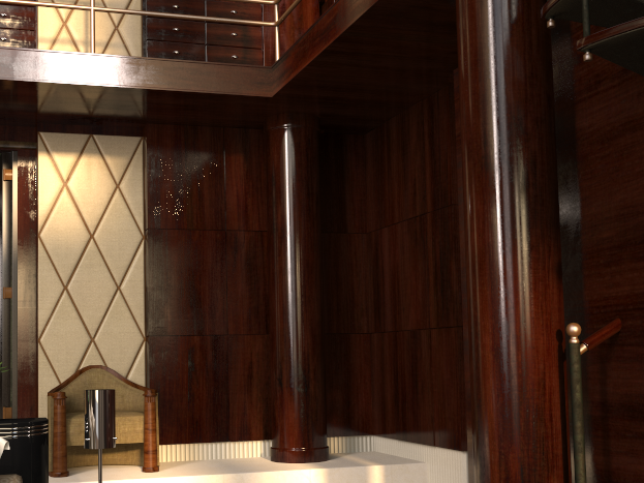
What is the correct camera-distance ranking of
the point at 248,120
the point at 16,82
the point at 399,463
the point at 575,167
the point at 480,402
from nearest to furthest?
1. the point at 480,402
2. the point at 575,167
3. the point at 16,82
4. the point at 399,463
5. the point at 248,120

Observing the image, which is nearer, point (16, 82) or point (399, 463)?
point (16, 82)

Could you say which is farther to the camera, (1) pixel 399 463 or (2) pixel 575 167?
(1) pixel 399 463

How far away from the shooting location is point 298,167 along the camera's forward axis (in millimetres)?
5119

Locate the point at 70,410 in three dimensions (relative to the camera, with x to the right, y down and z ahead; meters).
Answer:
(-1.34, 0.90, 4.77)

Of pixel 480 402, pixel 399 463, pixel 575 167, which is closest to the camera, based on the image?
pixel 480 402

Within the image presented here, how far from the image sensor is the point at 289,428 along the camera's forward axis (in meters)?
4.94

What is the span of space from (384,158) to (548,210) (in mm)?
2447

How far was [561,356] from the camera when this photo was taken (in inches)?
118

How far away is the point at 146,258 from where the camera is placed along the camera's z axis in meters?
5.18

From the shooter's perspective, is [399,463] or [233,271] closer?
[399,463]

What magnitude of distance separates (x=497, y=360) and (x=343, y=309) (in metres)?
2.58

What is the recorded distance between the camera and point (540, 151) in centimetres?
305

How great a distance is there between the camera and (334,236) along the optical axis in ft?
18.2

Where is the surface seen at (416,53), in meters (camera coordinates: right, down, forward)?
(0.42, -0.85, 4.23)

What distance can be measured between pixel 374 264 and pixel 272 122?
3.45 feet

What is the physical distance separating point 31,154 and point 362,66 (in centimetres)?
205

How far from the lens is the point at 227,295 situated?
527 cm

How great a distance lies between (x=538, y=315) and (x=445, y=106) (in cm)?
201

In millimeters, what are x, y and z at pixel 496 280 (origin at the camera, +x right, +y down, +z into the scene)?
(560, 128, 3003)

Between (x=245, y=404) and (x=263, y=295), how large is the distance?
644mm

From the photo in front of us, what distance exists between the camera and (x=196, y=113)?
507 cm

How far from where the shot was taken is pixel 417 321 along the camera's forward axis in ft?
16.3
